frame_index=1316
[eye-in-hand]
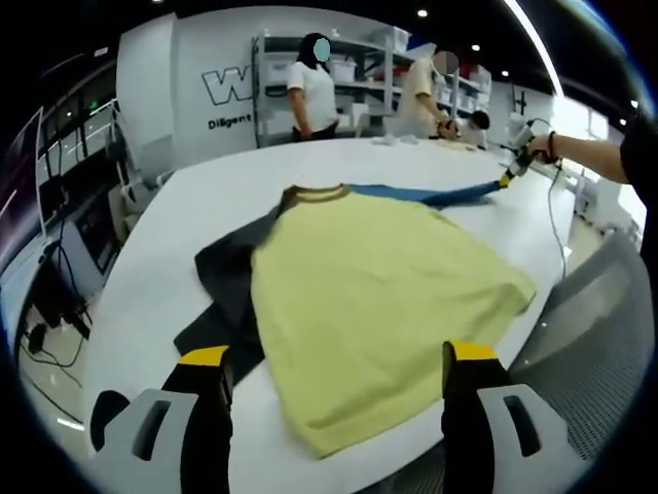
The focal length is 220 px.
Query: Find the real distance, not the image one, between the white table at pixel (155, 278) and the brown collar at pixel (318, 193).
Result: 352 mm
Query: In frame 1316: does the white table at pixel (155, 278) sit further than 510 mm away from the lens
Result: no
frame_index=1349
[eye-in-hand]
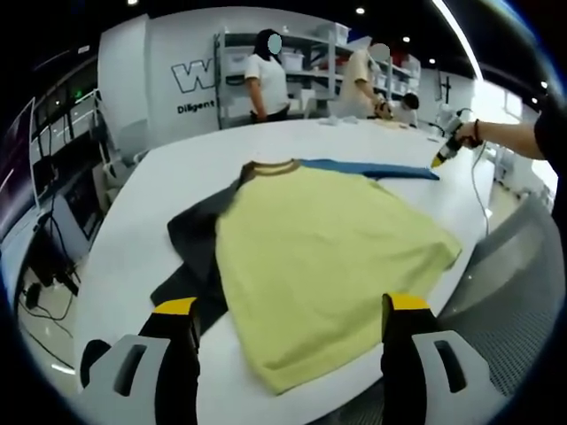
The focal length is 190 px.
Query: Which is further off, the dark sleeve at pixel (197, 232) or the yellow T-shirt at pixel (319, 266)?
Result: the dark sleeve
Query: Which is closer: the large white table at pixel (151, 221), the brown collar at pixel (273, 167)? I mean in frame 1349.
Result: the large white table
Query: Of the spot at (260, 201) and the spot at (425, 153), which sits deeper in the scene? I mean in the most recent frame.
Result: the spot at (425, 153)
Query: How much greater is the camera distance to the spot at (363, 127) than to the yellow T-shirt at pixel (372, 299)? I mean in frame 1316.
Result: 1608 mm
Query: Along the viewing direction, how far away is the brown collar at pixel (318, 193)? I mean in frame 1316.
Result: 450 mm
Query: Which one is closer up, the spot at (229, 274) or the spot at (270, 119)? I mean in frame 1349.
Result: the spot at (229, 274)
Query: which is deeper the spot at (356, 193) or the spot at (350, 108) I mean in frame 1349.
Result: the spot at (350, 108)
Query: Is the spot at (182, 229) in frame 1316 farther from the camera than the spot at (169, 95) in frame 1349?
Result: no
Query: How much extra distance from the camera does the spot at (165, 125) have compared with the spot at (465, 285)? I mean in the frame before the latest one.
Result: 1219 mm
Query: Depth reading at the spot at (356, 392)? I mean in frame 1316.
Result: 142 mm
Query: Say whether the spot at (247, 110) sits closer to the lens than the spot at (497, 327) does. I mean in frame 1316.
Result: no
